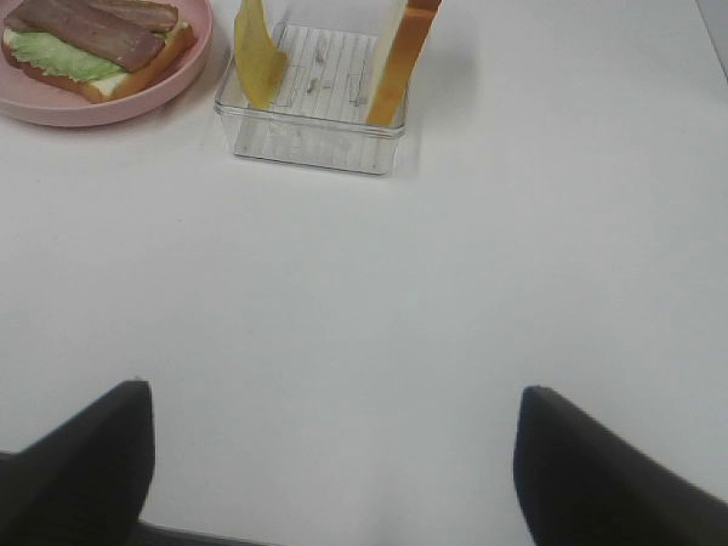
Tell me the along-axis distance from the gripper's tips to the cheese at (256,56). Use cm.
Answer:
About 40 centimeters
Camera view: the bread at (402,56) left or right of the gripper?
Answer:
Right
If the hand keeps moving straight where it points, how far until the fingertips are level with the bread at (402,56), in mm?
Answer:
About 335 millimeters
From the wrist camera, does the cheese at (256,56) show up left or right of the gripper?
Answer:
Left
